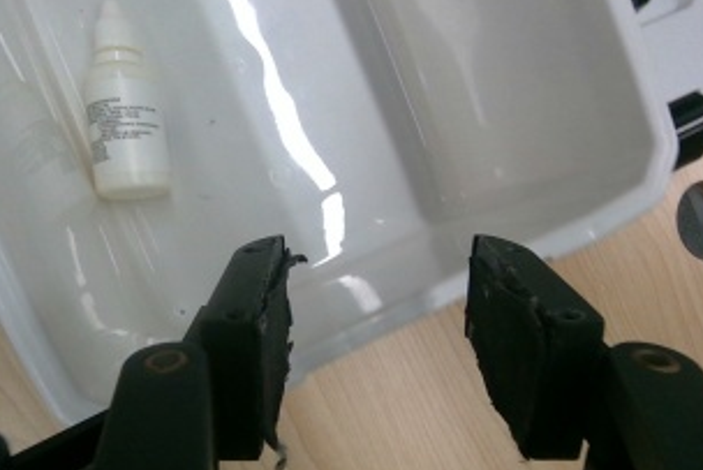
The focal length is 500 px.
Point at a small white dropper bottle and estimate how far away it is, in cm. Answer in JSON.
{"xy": [126, 116], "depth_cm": 22.9}
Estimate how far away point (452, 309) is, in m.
0.262
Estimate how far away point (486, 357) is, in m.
0.093
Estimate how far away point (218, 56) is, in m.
0.240
